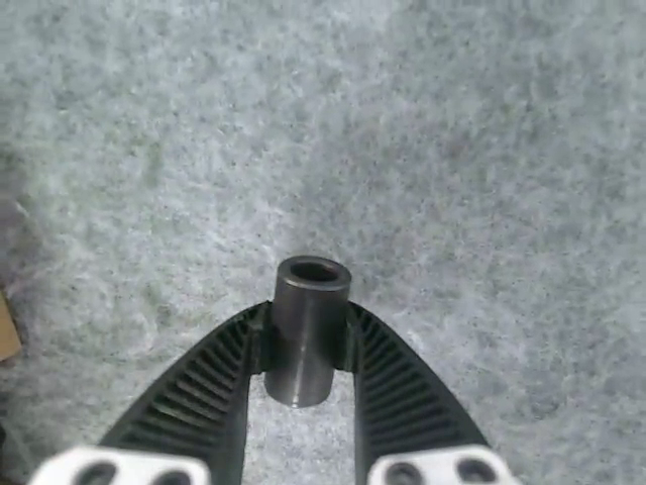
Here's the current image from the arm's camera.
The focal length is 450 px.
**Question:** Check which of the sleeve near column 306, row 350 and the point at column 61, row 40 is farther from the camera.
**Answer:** The point at column 61, row 40

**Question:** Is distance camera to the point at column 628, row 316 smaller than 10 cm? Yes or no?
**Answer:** No

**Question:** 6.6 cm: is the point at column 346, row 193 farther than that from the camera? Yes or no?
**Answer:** Yes

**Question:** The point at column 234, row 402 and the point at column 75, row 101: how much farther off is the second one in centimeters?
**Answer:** 4.9 cm

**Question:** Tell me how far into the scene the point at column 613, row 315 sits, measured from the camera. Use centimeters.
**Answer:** 14.2 cm

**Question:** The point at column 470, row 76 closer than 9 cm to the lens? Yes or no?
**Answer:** No

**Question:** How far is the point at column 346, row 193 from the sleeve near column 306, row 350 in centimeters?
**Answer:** 5.1 cm

